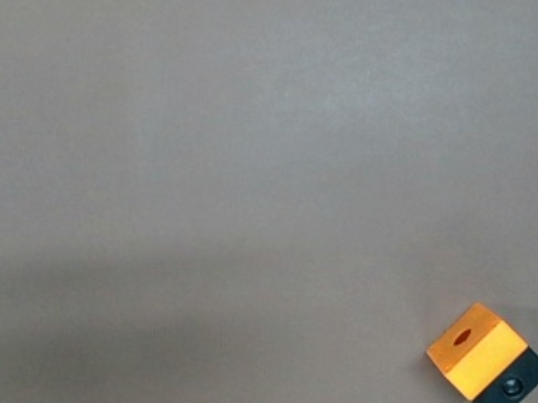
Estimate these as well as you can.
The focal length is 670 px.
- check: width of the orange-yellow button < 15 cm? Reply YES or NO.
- YES
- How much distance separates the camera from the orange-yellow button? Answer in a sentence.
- Measured from the camera, the orange-yellow button is 58.1 cm away.
